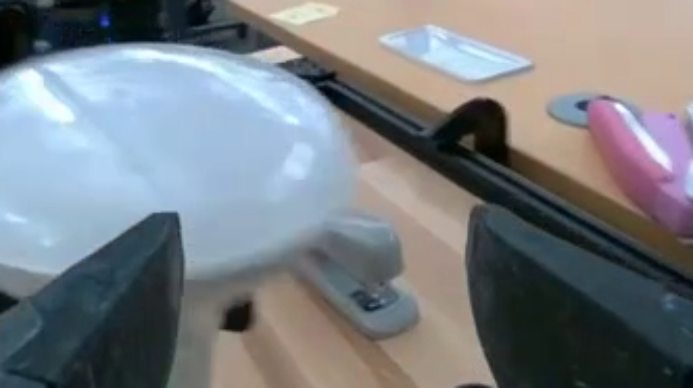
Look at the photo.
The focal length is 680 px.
To move the view from the white dome over to the stapler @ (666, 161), should the camera pan right or left? -> right
After exchanging the two side halves of this picture, would the left half contain the stapler? -> yes
If this photo were printed on thin paper and viewed from the back against a light, which side would the white dome be on, left or right? -> right
To make 'the white dome is ___ the camera than the stapler' true, which would you put in the blank, farther from or closer to? -> closer to
